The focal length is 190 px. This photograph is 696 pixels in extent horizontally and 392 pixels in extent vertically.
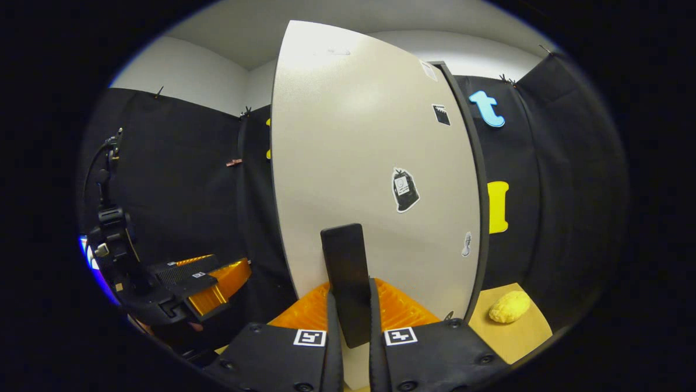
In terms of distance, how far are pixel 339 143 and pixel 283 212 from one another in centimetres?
7.2

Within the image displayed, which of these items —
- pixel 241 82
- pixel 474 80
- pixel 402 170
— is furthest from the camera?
pixel 241 82

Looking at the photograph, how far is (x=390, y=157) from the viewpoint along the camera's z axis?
16.6 cm

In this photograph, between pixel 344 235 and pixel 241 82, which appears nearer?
pixel 344 235

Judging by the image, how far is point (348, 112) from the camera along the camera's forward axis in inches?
5.78

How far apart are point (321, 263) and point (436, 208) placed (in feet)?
0.482

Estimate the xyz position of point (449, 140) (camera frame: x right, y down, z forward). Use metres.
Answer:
(0.142, -0.088, 0.226)

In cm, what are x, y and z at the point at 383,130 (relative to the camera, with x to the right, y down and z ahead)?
(3.3, -6.9, 16.3)

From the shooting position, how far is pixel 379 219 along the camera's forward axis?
154 mm

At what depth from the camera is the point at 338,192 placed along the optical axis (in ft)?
0.453

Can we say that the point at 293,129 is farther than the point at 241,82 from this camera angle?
No

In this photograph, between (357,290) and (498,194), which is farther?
(498,194)

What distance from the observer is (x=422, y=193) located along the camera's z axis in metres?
0.185

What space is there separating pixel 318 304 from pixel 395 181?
0.129 meters

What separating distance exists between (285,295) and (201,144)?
3.617ft

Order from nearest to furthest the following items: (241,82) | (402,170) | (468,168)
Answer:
(402,170) < (468,168) < (241,82)

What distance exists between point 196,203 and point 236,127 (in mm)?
568

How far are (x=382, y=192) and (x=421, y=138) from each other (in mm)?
96

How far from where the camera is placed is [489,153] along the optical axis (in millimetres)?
674

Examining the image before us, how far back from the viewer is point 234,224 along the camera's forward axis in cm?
91.7

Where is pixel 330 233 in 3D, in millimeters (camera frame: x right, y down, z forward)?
(-11, 27, 116)

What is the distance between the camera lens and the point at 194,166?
789mm

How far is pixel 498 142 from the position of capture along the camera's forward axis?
655 millimetres
